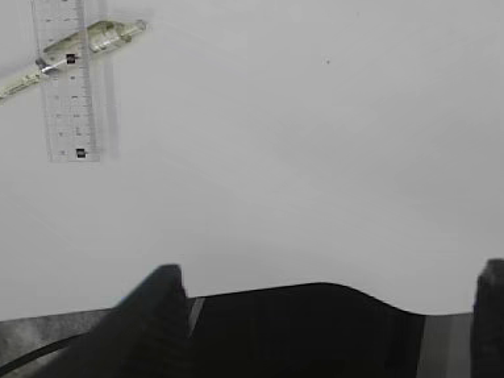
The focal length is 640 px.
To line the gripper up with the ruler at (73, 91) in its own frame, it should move 13.1 cm left and 4.4 cm down.
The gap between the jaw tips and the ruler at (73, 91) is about 26.7 cm.
